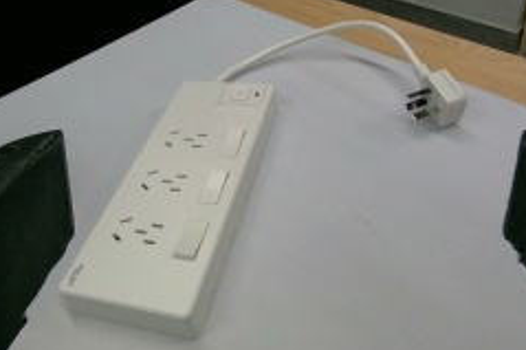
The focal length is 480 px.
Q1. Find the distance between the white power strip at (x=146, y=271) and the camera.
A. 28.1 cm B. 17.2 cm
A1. A

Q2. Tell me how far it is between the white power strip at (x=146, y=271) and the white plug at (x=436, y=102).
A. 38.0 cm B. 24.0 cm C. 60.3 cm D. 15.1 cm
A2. B

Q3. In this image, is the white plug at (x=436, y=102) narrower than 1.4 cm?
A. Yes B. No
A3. B

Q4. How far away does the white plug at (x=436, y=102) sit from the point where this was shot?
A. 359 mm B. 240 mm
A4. A

